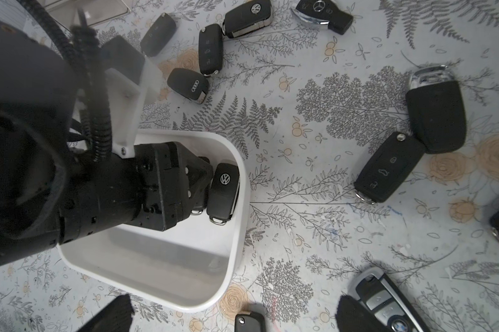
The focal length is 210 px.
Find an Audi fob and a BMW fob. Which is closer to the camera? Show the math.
Audi fob: pixel (190, 84), depth ≈ 28.9 cm
BMW fob: pixel (393, 321), depth ≈ 18.4 cm
Comparison: 18.4 < 28.9
Closer: BMW fob
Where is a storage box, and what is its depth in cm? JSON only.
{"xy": [236, 233], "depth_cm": 19.2}
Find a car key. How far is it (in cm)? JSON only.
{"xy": [223, 190], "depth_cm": 25.2}
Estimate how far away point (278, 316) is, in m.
0.232
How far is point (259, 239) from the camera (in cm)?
25.0
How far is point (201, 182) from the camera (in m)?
0.234
